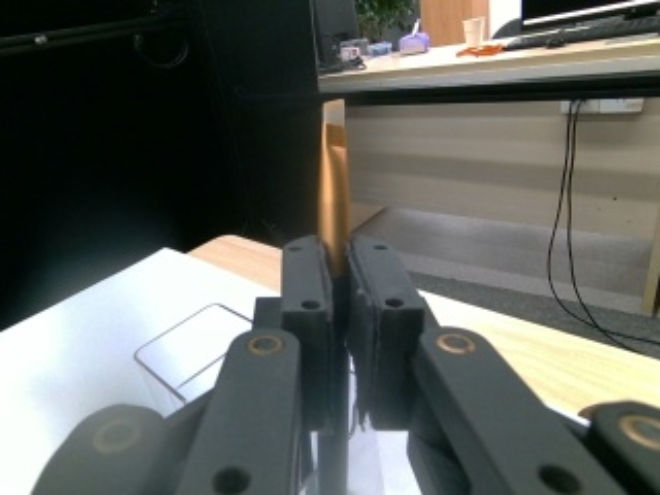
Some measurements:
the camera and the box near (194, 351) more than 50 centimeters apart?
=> no
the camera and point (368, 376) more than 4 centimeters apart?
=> yes
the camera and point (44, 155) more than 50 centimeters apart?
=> yes
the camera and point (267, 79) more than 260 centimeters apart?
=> no
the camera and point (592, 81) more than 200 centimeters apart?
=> no
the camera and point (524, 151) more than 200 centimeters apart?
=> no
